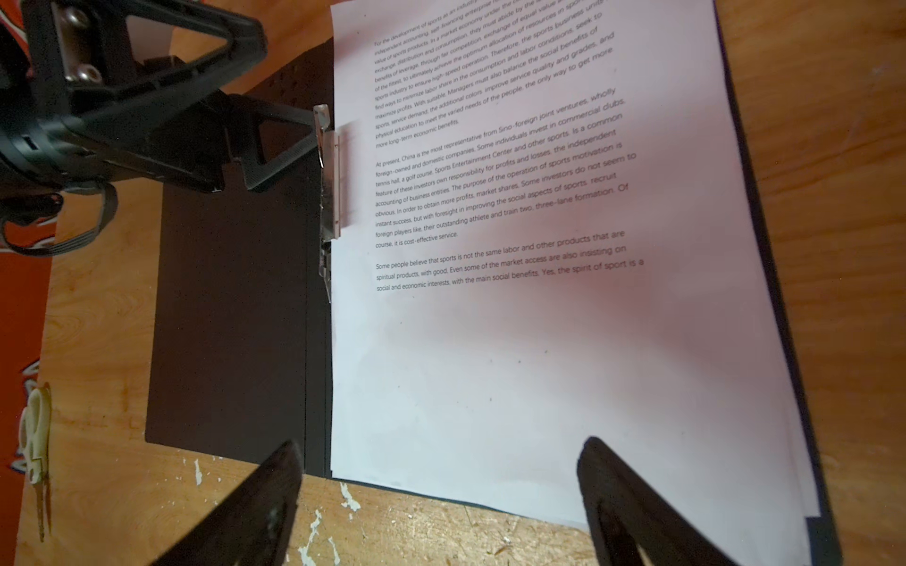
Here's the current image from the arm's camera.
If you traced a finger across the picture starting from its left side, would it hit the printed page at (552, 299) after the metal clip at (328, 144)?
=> Yes
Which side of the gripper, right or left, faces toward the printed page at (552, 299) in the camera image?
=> Right
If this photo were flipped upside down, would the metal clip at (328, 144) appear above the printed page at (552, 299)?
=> No
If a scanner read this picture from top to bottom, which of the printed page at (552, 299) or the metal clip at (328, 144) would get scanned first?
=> The metal clip
